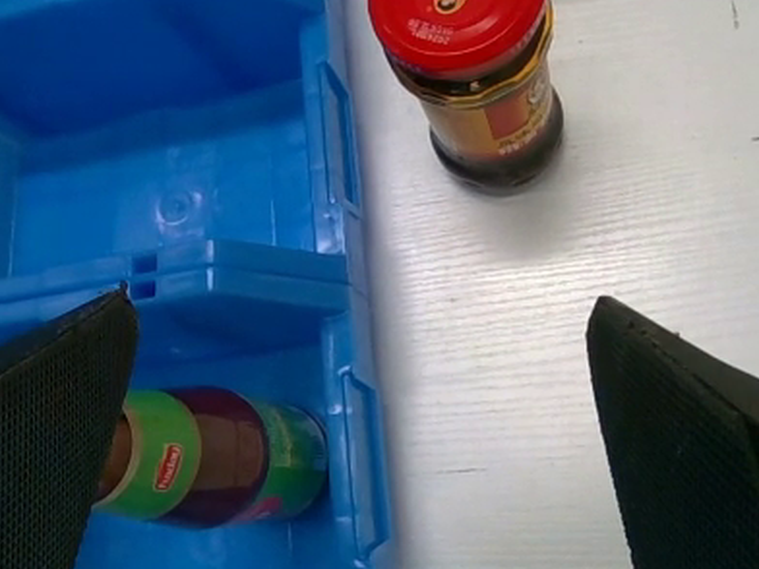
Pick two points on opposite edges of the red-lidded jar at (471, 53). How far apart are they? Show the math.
Real size ≈ 6.0 cm
Edges: (404, 85), (552, 16)
Size in the image = sqrt((552 - 404)^2 + (85 - 16)^2) = 163 px
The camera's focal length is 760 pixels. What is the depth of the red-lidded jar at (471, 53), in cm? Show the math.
Distance = focal length * real size / size in the image = 760 * 6.0 / 163 = 28.0 cm
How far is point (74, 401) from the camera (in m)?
0.122
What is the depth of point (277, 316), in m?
0.327
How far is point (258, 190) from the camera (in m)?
0.421
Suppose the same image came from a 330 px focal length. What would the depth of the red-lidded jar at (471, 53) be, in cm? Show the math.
Distance = focal length * real size / size in the image = 330 * 6.0 / 163 = 12.1 cm
